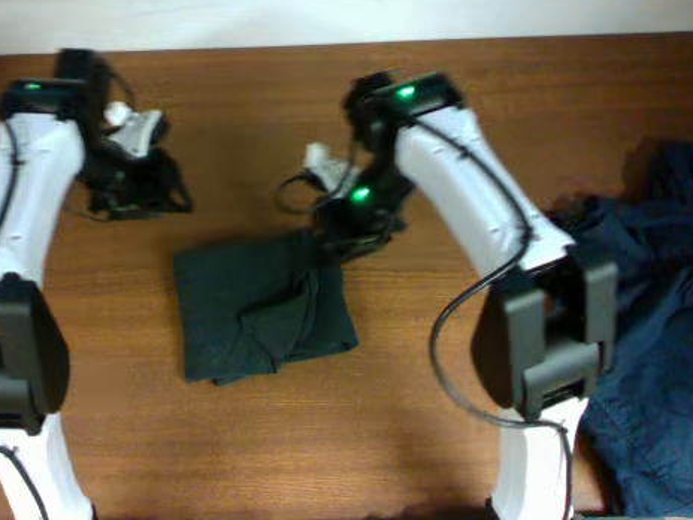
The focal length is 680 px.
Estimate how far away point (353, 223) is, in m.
0.751
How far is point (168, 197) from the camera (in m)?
0.766
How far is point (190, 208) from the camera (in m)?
0.837
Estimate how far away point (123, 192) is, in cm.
74.9
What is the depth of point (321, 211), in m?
0.752
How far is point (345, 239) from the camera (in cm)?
73.1
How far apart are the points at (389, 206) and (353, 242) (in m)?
0.057
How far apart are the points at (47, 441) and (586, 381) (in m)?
0.441
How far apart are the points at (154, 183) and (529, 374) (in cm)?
43.2
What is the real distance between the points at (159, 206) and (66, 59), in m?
0.182
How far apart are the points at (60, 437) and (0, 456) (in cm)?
6.0
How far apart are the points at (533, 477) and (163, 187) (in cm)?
46.9
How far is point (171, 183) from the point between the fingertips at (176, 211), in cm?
8.6
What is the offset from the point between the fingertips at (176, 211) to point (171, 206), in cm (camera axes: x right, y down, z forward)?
0.5, 0.0, -8.7
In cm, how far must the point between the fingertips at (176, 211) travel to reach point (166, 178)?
8.9
